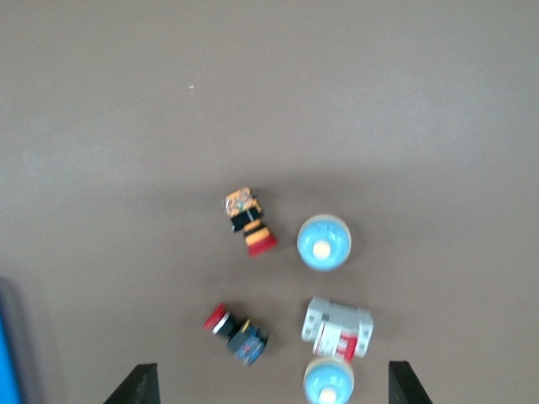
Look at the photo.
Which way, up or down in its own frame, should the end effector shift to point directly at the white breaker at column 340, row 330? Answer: down
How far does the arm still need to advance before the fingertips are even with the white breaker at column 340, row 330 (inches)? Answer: 10.0 in
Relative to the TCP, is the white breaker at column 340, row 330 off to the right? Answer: yes
